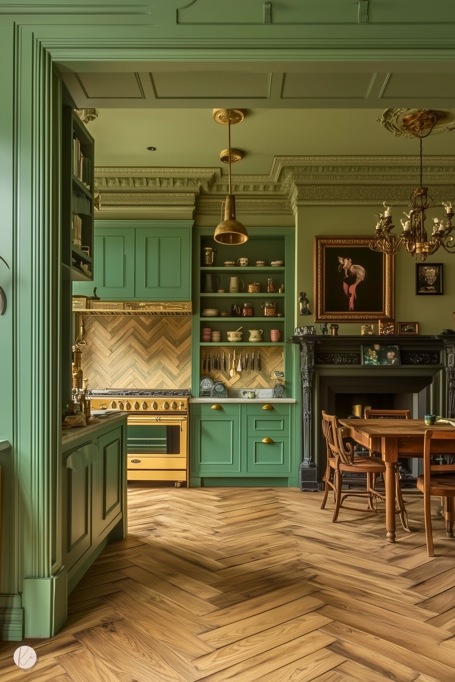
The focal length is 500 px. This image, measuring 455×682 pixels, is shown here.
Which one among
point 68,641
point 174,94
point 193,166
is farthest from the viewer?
point 193,166

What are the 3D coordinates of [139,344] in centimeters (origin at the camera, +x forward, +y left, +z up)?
(599, 106, -4)

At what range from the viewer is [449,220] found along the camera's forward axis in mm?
3635

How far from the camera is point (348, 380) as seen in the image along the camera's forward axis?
5309mm

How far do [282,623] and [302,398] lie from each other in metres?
2.99

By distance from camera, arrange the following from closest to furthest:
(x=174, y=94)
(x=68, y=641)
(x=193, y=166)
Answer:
(x=68, y=641), (x=174, y=94), (x=193, y=166)

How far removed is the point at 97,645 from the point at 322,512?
2.57 meters

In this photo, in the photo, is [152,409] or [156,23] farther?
[152,409]

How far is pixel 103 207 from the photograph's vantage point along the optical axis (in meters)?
5.67

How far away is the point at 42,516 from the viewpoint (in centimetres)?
230

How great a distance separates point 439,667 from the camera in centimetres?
207

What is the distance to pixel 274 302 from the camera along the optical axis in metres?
5.99

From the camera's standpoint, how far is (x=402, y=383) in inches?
209

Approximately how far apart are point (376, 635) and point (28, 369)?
204 centimetres

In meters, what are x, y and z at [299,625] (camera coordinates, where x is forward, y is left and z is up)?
(2.39, -0.35, -1.37)

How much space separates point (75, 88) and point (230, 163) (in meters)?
2.14

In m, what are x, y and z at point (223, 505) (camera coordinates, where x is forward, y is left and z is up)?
(4.64, 0.04, -1.54)

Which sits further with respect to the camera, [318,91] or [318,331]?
[318,331]

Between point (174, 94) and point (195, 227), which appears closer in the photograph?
point (174, 94)

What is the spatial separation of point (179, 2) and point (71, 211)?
116cm

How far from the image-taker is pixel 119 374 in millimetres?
5988

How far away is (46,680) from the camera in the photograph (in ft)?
6.45

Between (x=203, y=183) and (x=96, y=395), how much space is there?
2642 mm
